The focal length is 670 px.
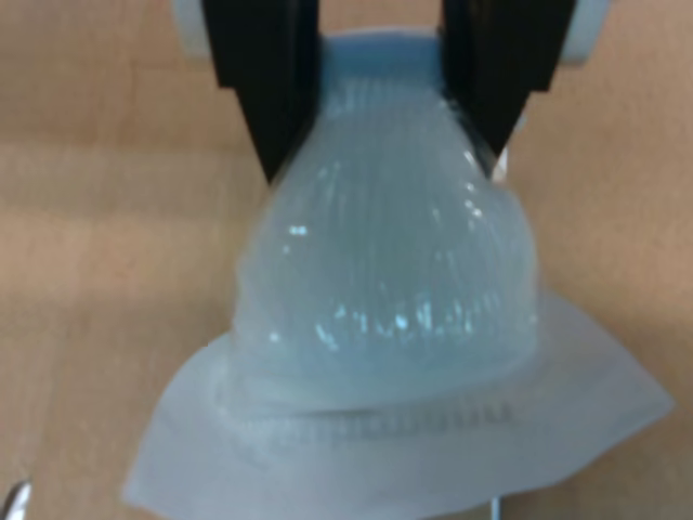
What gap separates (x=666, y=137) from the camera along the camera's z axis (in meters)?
0.135

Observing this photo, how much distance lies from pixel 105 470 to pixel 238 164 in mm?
59

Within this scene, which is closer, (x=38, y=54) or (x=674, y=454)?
(x=674, y=454)

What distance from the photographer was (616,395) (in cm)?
10.9

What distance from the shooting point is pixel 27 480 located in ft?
0.356

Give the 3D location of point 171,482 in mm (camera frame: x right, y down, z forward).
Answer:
(-27, 34, 101)

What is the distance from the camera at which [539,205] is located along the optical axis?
129mm

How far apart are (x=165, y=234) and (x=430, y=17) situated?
0.072 meters

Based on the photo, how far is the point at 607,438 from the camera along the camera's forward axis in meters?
0.107

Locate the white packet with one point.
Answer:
(395,325)

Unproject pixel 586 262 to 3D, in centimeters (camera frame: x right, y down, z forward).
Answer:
(4.4, 0.1, 12.5)

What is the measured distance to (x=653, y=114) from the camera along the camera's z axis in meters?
0.137

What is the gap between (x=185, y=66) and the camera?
138mm

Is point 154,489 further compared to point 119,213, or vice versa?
point 119,213

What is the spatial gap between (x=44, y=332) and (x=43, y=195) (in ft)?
0.087

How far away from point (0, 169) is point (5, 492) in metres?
0.059

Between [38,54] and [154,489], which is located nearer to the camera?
[154,489]

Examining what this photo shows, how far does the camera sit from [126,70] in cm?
13.7
